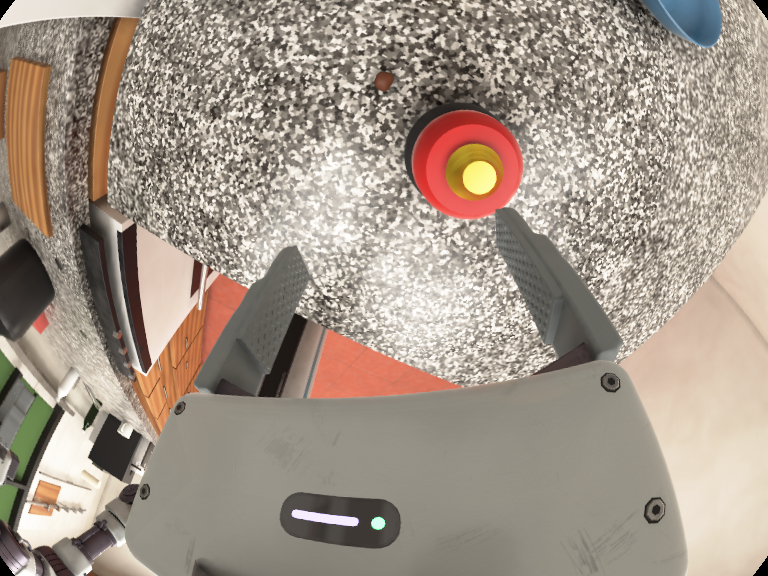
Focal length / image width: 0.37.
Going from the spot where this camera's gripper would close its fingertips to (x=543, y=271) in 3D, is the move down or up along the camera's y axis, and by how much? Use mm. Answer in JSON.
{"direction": "down", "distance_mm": 17}

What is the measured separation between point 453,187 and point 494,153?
1.58 inches

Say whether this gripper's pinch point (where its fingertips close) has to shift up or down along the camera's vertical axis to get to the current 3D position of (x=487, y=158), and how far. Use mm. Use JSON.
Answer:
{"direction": "up", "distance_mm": 67}

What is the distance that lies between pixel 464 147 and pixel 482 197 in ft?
0.133

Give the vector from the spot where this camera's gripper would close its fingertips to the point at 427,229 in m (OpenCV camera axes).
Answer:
(0.039, -0.038, 0.144)

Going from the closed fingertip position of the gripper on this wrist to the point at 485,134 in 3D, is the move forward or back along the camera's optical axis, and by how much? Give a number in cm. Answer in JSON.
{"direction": "forward", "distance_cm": 2.7}

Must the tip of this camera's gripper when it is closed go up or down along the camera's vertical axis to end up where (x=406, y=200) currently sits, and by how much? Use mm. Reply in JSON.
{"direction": "up", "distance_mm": 64}

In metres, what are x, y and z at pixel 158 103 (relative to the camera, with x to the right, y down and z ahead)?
(-0.257, -0.211, 0.199)

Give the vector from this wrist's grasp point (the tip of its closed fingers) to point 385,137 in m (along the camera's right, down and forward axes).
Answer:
(-0.005, -0.115, 0.089)

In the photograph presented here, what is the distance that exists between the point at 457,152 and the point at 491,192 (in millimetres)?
40

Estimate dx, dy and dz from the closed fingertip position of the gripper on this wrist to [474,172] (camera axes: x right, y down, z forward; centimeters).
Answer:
(5.5, -5.6, 2.9)

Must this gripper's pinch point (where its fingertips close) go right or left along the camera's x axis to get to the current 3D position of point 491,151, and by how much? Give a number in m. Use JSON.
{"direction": "right", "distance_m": 0.070}

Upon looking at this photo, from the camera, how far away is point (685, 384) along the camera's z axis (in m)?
1.059

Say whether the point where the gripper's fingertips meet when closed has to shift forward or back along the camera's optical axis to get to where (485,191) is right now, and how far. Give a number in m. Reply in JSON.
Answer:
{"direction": "forward", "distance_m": 0.037}

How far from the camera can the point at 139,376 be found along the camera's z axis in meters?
0.853

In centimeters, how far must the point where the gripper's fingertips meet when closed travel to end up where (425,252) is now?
16.7

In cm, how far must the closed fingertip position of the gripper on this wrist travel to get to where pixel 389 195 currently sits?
14.2

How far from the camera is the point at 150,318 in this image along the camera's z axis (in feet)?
2.183

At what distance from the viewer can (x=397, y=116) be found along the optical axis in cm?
22.1

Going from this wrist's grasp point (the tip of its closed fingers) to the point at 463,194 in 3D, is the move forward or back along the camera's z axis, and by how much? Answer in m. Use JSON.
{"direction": "forward", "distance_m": 0.051}
